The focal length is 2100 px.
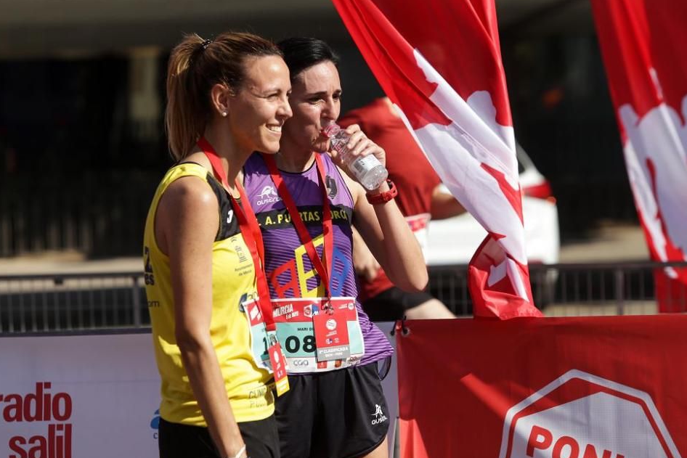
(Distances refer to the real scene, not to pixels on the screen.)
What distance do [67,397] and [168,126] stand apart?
10.4 ft

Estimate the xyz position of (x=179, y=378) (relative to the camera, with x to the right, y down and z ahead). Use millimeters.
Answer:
(-429, 390, 5474)

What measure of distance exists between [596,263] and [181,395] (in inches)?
209

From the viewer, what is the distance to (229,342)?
557cm

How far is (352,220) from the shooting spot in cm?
709

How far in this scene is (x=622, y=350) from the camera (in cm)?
812

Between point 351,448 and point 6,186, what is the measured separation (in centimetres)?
2334

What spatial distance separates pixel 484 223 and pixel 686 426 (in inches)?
44.1

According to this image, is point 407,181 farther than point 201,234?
Yes

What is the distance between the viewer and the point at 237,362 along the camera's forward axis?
18.4 ft

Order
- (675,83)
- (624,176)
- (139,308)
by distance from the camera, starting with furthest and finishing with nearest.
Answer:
(624,176), (139,308), (675,83)

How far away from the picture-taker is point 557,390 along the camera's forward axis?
8.16m

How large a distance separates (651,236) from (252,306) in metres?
4.45

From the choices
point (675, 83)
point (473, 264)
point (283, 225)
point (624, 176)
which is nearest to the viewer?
point (283, 225)

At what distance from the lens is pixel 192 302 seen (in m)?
5.20

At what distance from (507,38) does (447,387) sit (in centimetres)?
2564

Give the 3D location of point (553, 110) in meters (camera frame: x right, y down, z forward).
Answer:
(4.24, -2.40, 42.46)

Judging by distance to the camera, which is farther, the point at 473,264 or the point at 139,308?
the point at 139,308

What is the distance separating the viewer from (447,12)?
26.1 feet

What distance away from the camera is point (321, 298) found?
21.6ft

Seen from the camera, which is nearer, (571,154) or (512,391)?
(512,391)

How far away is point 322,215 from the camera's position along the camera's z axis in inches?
261

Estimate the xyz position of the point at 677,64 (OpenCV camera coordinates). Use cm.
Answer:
(151, -74, 945)
